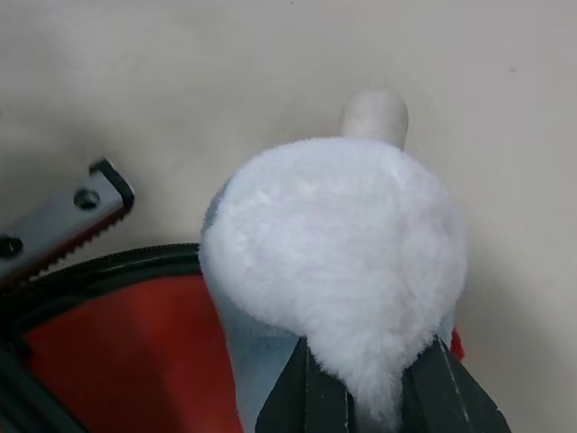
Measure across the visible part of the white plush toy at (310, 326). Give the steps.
Actual size ≈ 5.0 cm
Opposite edges: (227, 348), (461, 288)
Size in pixels = √((461 - 227)² + (348 - 288)²) = 242 px
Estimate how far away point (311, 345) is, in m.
0.073
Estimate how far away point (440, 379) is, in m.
0.069
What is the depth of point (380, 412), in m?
0.069
